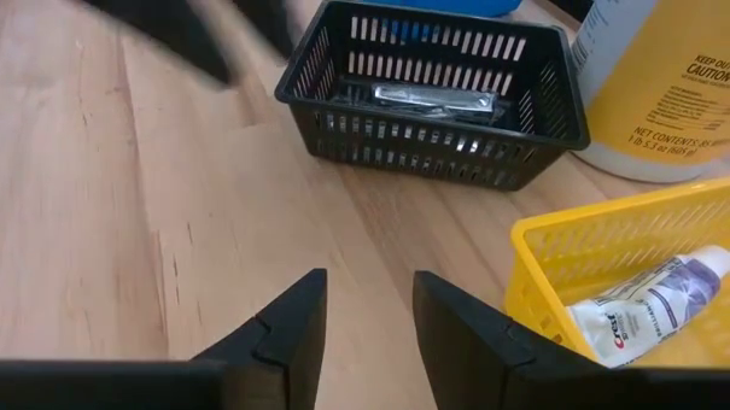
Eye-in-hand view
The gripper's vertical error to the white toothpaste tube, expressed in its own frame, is 0.041 meters down.
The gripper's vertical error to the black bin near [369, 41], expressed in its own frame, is 0.075 meters up.
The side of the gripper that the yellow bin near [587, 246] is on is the right.
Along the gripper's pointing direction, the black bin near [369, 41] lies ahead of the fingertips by 0.201 meters.
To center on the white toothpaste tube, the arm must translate right.
